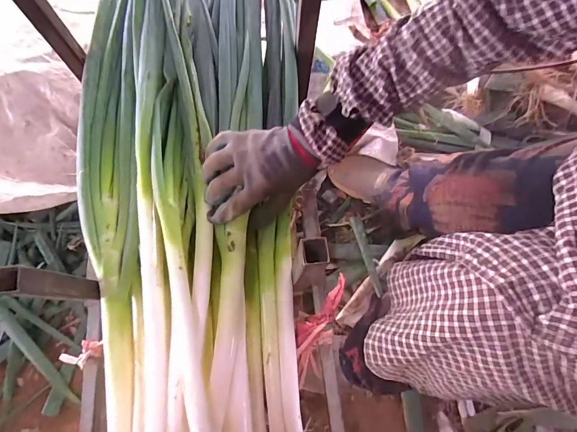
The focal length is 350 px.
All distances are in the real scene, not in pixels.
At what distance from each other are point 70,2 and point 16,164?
46.5 cm

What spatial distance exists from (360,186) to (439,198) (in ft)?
1.290

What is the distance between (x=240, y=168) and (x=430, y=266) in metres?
0.227

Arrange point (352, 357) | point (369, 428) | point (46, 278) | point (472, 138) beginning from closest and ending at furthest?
point (46, 278) < point (352, 357) < point (369, 428) < point (472, 138)

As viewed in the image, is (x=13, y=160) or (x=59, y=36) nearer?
(x=59, y=36)

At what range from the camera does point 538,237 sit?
0.294 m

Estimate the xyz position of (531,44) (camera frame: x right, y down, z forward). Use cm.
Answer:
(20.9, -14.8, 31.1)

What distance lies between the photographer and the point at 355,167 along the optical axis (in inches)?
29.17

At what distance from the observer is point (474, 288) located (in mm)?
287

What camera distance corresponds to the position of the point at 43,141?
0.690 meters

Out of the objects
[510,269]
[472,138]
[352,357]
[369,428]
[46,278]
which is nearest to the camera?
[510,269]

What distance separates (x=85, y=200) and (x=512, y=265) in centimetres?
47.6

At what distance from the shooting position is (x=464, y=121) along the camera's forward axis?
2.450 ft

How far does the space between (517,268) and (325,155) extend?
22.0 cm

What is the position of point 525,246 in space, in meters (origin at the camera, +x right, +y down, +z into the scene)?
(0.186, 0.024, 0.284)

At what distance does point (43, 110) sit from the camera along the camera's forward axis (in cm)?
70.6

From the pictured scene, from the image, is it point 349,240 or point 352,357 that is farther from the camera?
point 349,240

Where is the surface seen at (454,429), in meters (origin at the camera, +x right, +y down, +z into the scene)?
(0.292, 0.376, 0.630)

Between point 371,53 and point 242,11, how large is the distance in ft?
0.852

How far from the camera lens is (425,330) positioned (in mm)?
315

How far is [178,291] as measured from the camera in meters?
0.411

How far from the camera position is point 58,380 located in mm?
635

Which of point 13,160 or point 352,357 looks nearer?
point 352,357
